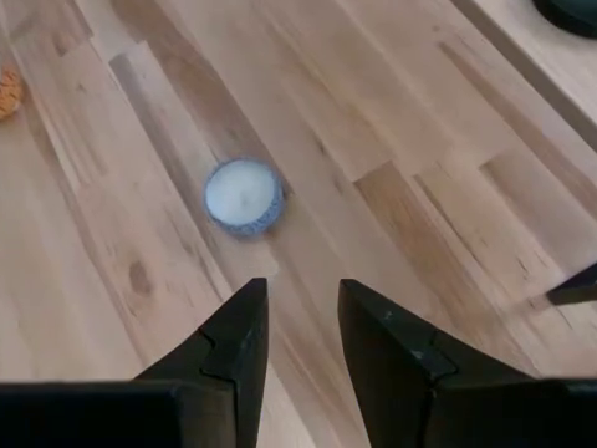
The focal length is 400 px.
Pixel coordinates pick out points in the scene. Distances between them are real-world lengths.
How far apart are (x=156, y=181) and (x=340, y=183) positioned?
16.7 centimetres

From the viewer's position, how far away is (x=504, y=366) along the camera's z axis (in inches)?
2.49

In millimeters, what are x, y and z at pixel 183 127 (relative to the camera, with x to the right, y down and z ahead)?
(-109, -91, 375)

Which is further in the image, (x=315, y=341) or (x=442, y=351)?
(x=315, y=341)

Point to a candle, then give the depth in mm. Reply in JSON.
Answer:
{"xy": [245, 196], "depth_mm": 320}

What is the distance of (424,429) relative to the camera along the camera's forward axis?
62 mm

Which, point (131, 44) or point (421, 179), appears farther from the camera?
point (131, 44)

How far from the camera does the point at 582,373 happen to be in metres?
0.29

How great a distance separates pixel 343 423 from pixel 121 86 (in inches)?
14.48

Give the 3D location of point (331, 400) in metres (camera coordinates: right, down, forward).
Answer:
(0.024, 0.131, 0.302)

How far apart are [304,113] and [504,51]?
0.19 metres

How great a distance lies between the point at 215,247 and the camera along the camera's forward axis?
341 millimetres

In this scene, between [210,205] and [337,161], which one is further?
[337,161]

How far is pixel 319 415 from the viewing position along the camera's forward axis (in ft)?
0.98

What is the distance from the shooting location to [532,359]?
0.30m

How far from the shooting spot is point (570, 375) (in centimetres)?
29.2

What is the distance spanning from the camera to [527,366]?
0.970 feet

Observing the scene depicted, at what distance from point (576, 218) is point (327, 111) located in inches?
8.38
